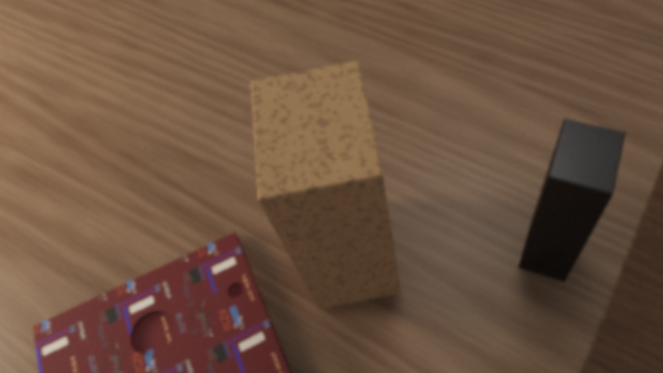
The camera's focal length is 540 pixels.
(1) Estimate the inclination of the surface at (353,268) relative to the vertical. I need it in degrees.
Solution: 0°
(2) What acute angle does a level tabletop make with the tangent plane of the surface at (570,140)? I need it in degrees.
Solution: 0°
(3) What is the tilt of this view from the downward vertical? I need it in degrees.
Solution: 33°
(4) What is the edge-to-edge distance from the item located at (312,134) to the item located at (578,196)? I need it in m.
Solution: 0.081 m
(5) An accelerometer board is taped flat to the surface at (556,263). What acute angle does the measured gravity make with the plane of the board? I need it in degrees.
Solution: 0°
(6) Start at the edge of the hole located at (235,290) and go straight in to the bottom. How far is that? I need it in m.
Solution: 0.003 m
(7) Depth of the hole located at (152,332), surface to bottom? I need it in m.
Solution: 0.004 m
